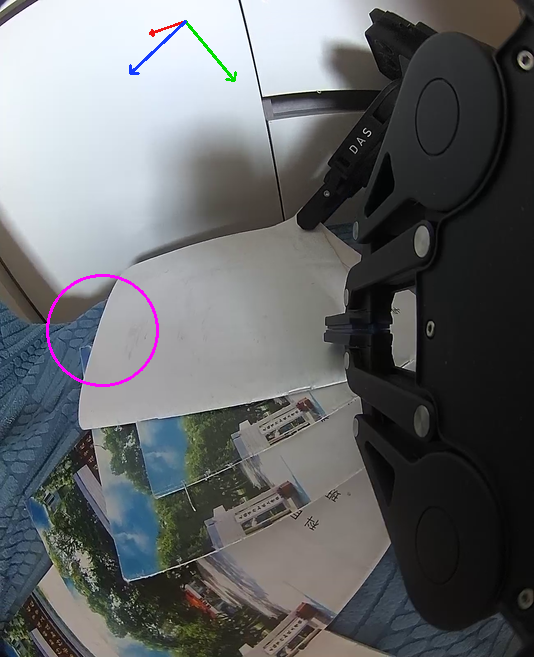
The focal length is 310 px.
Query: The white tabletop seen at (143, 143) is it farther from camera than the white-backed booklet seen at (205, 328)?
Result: Yep.
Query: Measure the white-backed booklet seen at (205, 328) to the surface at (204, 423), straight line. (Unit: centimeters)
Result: Approximately 7 cm.
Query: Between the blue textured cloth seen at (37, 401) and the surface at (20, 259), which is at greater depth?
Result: The surface at (20, 259).
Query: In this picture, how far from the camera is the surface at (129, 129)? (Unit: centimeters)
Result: Approximately 23 cm.
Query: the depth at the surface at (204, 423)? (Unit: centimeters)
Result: Approximately 16 cm.
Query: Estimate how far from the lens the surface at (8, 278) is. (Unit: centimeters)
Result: Approximately 30 cm.
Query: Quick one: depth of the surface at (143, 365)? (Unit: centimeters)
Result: Approximately 19 cm.
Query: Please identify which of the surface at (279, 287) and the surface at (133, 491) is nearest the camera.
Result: The surface at (133, 491).
